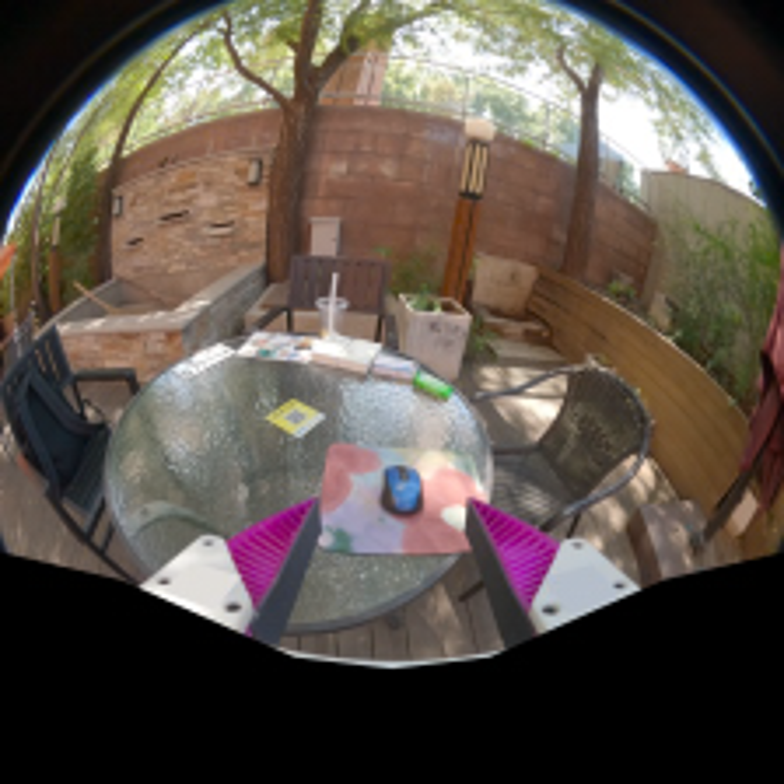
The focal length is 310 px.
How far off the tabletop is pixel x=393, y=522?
0.0 centimeters

